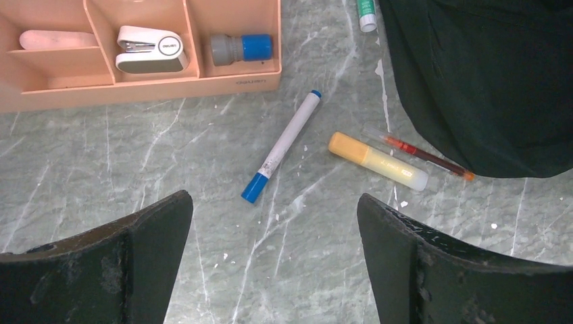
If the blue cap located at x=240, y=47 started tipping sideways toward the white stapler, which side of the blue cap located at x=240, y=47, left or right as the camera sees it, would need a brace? left
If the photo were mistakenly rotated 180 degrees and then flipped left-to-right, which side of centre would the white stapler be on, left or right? left
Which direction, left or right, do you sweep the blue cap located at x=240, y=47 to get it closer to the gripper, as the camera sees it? right
